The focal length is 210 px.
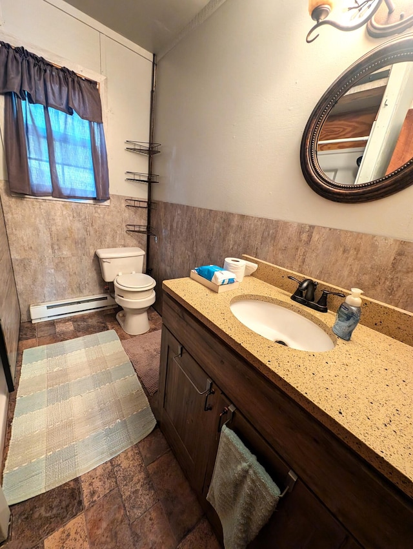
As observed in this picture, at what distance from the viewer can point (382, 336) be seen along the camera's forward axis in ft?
2.46

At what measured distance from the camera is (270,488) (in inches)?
20.6

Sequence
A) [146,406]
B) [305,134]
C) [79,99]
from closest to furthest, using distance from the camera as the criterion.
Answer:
[305,134] < [146,406] < [79,99]

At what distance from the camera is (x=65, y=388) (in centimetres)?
136

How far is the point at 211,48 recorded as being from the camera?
135cm

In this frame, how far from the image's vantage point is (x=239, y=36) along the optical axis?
3.85ft

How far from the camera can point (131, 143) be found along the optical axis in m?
2.00

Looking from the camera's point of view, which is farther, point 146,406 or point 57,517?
point 146,406

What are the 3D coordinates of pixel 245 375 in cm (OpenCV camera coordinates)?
(11, 30, 61)

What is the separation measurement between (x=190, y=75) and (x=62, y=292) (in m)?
2.14

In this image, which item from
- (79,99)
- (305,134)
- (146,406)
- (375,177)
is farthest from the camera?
(79,99)

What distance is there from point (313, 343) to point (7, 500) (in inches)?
56.1

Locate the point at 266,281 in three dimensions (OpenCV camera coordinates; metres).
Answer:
(0.33, 0.04, 1.12)

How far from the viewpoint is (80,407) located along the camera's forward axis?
1260mm

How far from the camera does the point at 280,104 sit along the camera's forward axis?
1026 mm

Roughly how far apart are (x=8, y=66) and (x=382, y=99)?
2.20 m

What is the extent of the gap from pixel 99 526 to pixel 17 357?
1.26 m

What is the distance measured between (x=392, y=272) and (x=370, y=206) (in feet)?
0.86

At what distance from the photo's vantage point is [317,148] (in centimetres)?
91

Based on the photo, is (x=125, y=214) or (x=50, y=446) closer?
(x=50, y=446)

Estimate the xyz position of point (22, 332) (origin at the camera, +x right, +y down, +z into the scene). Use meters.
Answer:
(-1.61, 0.50, 1.82)

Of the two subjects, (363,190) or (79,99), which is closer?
(363,190)

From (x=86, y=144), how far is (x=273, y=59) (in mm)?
1562
